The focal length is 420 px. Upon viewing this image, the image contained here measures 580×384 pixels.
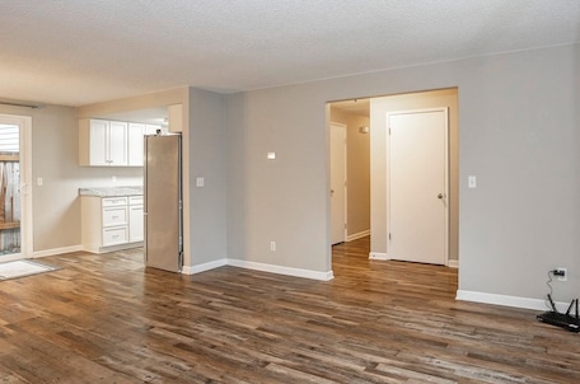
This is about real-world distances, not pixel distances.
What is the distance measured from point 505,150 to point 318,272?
2473 mm

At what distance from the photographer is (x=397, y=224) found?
595cm

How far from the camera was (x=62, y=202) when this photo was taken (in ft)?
22.4

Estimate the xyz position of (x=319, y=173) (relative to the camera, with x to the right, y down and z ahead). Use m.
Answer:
(0.37, -0.22, 5.00)

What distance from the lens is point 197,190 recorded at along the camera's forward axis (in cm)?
541

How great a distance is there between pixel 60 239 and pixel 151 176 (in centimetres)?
240

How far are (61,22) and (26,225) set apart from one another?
4.47 metres

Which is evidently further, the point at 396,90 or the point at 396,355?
the point at 396,90

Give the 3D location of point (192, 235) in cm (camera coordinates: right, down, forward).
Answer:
(-124, 56, 536)

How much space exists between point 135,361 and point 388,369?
1.70m

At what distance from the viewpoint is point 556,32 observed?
325cm

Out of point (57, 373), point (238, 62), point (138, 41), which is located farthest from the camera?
point (238, 62)

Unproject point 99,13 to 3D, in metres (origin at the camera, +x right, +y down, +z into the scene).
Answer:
(-1.30, -1.23, 2.86)

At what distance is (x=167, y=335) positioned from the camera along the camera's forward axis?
334 cm

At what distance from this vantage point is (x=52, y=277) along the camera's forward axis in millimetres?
5254

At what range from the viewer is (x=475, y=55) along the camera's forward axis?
153 inches

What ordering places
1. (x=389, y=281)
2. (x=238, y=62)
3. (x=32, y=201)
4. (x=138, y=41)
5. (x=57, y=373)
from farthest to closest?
(x=32, y=201), (x=389, y=281), (x=238, y=62), (x=138, y=41), (x=57, y=373)

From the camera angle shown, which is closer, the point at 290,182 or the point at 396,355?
the point at 396,355

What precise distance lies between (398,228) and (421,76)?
243 cm

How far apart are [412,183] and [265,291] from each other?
8.67 feet

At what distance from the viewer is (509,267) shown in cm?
385

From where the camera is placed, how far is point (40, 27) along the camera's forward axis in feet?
10.3

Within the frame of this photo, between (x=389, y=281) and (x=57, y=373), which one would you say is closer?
(x=57, y=373)
